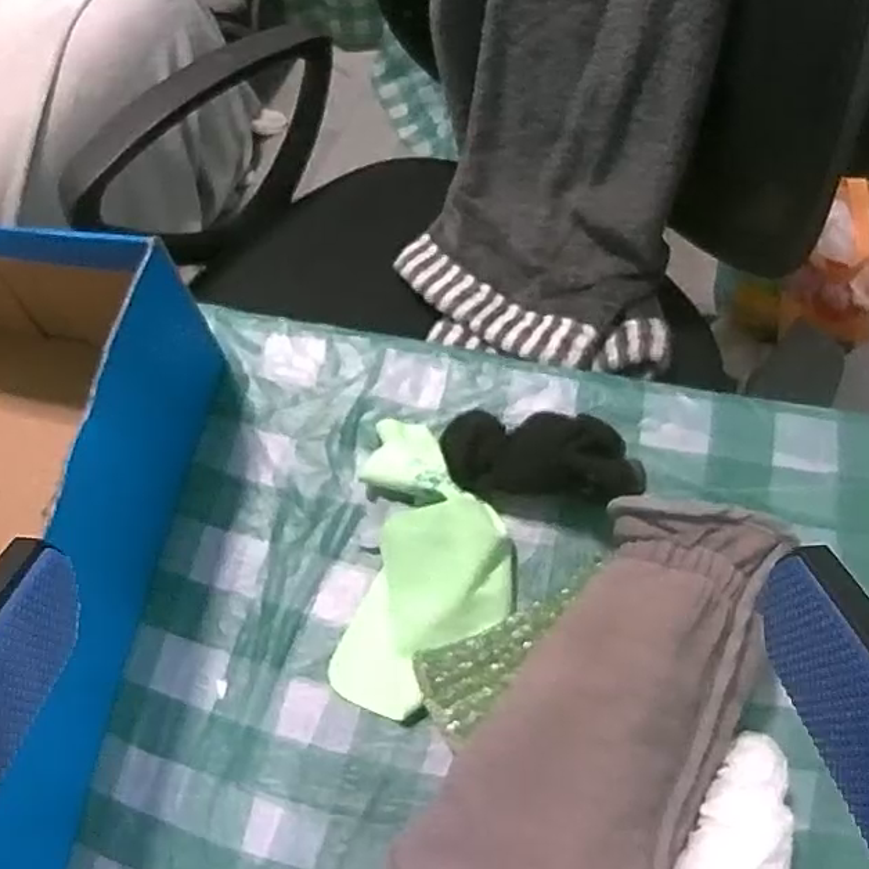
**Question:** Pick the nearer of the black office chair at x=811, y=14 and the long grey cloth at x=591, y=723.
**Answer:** The long grey cloth is the nearer one.

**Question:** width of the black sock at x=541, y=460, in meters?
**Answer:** Maybe 0.043 m.

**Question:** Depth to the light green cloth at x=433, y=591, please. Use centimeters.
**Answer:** About 37.0 cm.

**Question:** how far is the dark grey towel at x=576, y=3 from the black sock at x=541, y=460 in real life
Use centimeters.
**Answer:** 38.0 cm

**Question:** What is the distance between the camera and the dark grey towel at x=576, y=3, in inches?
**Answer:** I'd say 23.8 in.

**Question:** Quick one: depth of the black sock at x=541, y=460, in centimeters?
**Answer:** The black sock at x=541, y=460 sits about 37.8 cm away.

